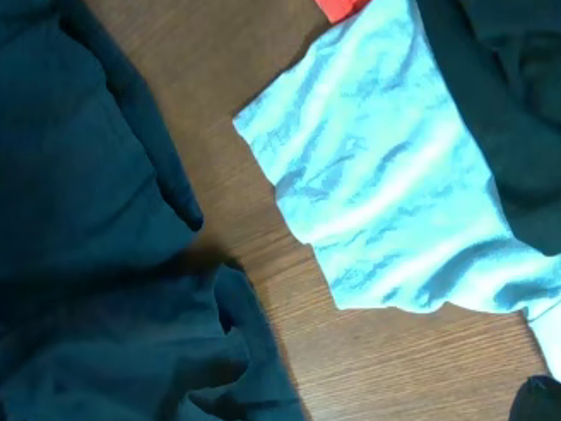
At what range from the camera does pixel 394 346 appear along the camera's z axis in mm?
333

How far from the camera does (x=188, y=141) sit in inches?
14.45

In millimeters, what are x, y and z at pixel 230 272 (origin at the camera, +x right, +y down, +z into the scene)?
(-33, 41, 364)

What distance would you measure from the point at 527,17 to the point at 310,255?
0.577 feet

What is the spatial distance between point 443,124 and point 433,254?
2.82 inches

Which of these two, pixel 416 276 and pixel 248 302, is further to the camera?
pixel 248 302

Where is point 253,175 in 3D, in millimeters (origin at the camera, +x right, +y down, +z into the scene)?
(-17, -22, 350)

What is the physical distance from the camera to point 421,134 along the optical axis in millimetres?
289

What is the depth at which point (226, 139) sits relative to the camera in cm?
35.4

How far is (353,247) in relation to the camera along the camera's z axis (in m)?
0.33

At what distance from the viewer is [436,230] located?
11.86 inches

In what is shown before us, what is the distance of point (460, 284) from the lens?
0.979 feet

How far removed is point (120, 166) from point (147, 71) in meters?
0.07

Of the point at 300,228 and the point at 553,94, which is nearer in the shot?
the point at 553,94

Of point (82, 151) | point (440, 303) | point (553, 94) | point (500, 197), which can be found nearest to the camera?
point (553, 94)

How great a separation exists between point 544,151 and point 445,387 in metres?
0.15

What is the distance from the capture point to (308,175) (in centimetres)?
32.7

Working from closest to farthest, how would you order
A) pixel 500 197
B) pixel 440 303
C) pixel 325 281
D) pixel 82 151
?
pixel 500 197 < pixel 440 303 < pixel 325 281 < pixel 82 151

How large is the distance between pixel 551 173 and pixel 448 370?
129 mm

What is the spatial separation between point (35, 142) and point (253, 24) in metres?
0.20

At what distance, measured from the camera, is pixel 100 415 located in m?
0.42

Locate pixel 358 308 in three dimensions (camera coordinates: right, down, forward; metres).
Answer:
(0.046, 0.059, 0.338)

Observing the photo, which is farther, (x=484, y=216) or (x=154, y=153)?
(x=154, y=153)
